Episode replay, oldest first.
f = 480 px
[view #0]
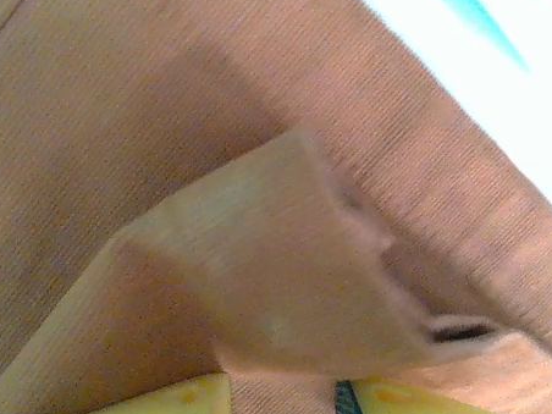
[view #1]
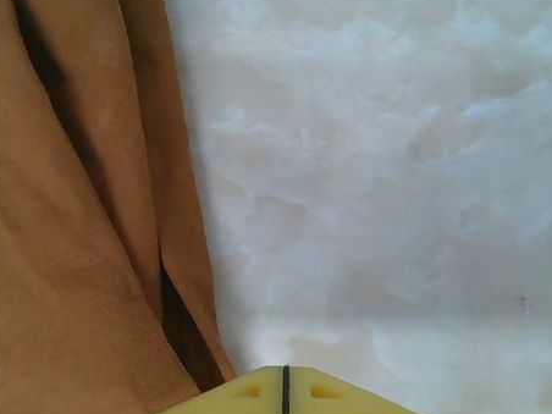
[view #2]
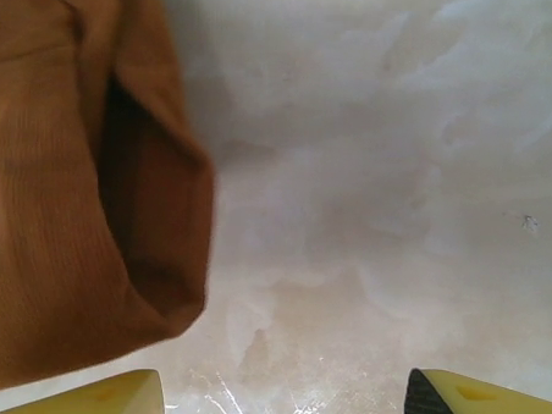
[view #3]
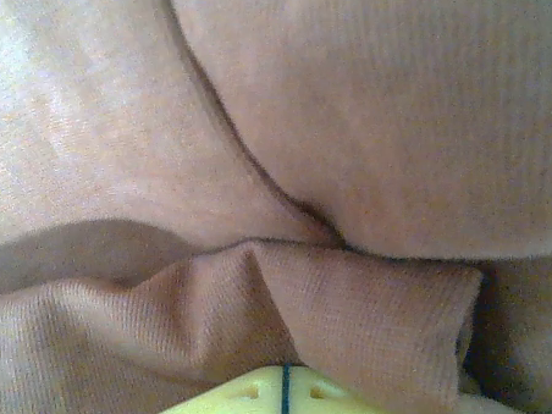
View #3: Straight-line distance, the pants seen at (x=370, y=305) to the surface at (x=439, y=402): 1.5cm.
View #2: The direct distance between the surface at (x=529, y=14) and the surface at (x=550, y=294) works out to 8.6cm.
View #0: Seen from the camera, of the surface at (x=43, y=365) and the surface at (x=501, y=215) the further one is the surface at (x=501, y=215).
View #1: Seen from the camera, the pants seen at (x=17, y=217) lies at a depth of 14.1cm.
